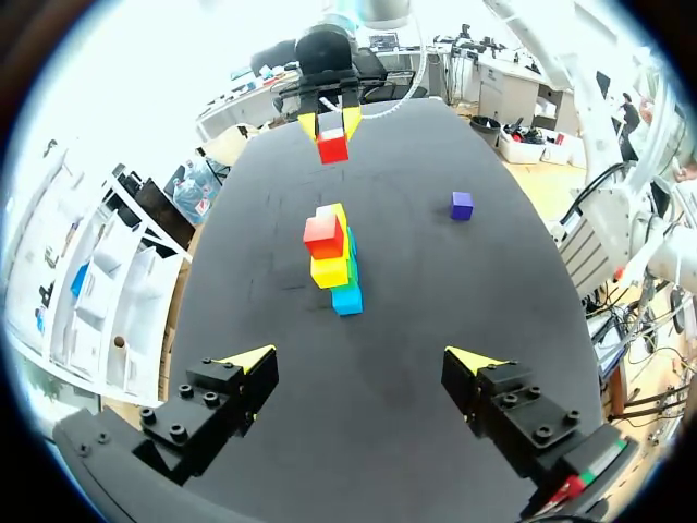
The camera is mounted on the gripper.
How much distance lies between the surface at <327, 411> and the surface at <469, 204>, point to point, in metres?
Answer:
0.336 m
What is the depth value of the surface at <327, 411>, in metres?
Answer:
0.226 m
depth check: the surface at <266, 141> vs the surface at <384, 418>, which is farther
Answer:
The surface at <266, 141>
